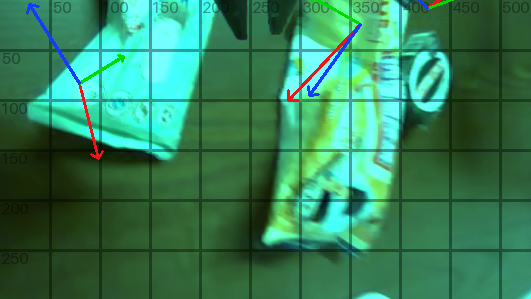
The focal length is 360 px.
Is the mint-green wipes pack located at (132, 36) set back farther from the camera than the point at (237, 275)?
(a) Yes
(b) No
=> b
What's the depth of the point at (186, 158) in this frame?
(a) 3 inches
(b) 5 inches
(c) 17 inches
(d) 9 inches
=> d
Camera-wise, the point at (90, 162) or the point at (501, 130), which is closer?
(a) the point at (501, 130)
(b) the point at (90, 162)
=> b
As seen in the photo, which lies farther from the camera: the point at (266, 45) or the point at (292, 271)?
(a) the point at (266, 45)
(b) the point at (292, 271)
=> b
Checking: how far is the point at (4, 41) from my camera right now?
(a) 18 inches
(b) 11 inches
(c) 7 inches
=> c
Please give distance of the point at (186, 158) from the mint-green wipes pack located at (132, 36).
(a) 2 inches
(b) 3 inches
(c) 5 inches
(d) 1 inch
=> b
